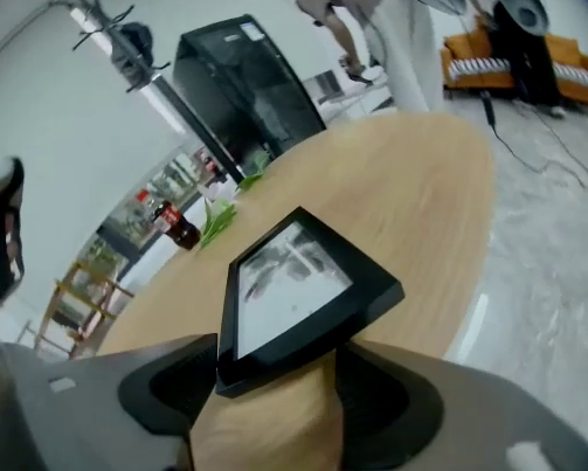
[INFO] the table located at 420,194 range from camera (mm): 166
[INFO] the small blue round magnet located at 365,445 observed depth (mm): Not in view
